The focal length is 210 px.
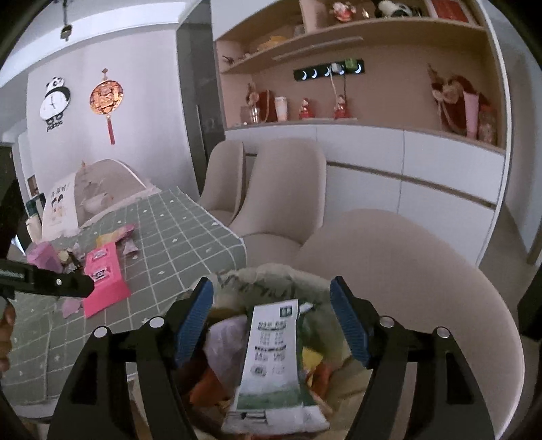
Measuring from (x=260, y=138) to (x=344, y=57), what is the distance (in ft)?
2.336

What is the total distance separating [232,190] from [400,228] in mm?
1068

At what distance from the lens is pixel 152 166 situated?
188.8cm

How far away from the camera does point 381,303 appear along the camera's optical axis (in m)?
0.173

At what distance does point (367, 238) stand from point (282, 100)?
131.7cm

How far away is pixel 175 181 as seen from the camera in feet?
6.966

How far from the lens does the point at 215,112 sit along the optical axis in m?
1.439

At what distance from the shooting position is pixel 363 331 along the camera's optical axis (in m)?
0.068

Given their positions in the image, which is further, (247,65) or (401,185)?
(247,65)

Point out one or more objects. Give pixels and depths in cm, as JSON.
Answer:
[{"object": "table", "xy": [163, 220], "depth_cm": 51.7}, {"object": "beige chair", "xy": [423, 271], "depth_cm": 14.2}, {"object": "milk carton", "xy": [274, 355], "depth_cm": 16.3}, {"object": "trash bag", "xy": [257, 281], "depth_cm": 23.9}]

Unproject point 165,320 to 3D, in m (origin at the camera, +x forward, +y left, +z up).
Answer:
(0.072, 0.043, -0.038)

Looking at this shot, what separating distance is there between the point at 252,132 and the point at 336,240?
1.163 metres

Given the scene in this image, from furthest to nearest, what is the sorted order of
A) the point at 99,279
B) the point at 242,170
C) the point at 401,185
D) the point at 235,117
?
the point at 235,117
the point at 242,170
the point at 401,185
the point at 99,279

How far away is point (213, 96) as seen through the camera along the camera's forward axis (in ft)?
4.500

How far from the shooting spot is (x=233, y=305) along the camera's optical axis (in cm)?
23.3

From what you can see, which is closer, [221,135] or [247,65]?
[247,65]

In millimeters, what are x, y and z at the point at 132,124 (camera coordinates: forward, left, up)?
(1574, 1388, 1036)

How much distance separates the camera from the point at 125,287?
265mm
